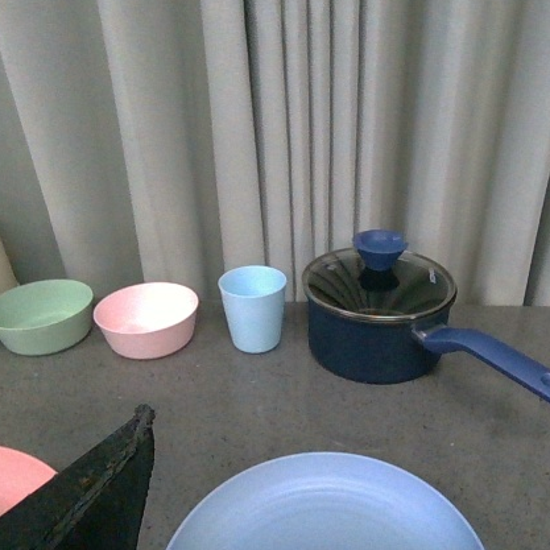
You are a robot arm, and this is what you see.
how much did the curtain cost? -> Can't tell, the photo doesn't show what the curtain cost.
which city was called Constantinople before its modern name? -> Istanbul was formerly called Constantinople.
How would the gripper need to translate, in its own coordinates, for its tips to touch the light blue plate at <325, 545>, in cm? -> left: 0.8 cm, down: 27.0 cm, forward: 17.2 cm
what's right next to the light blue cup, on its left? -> A pink bowl is just to the left of the light blue cup.
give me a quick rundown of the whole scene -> A grey speckled tabletop holds a green bowl, a pink bowl, a light blue cup and a dark blue pot with a glass lid in a row at the back. A light blue plate is in front, with part of a salmon-pink item and a dark gripper-like part at the lower left. Light grey curtains hang behind everything.
